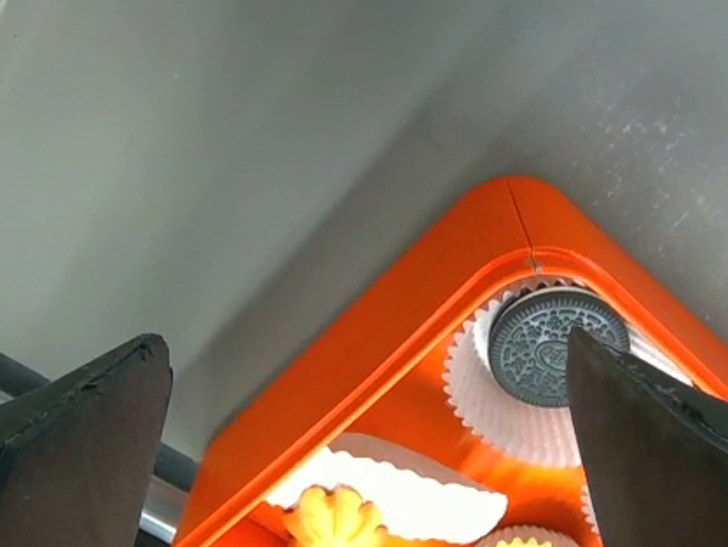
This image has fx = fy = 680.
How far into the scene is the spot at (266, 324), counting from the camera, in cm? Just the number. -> 24.3
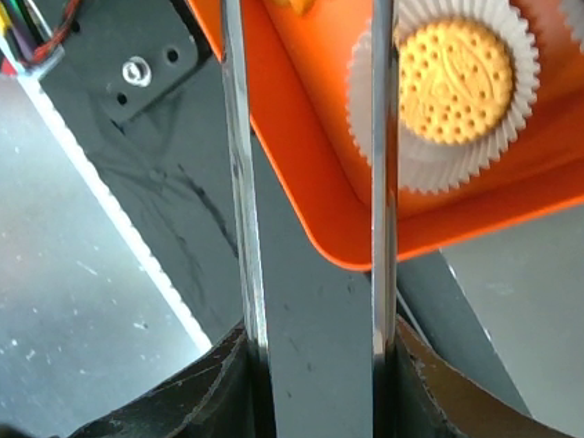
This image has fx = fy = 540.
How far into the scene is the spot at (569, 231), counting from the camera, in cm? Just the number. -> 22.2
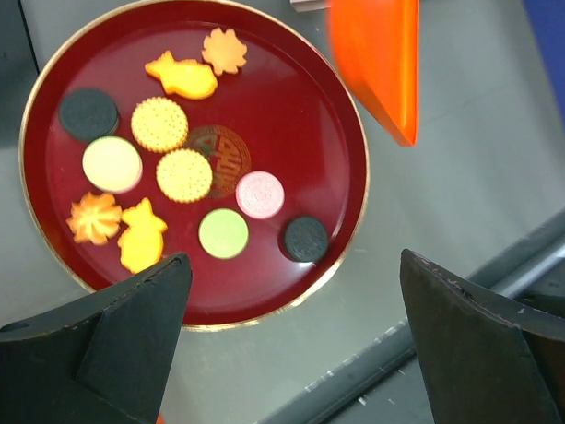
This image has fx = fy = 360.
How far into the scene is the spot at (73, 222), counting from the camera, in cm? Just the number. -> 29.6
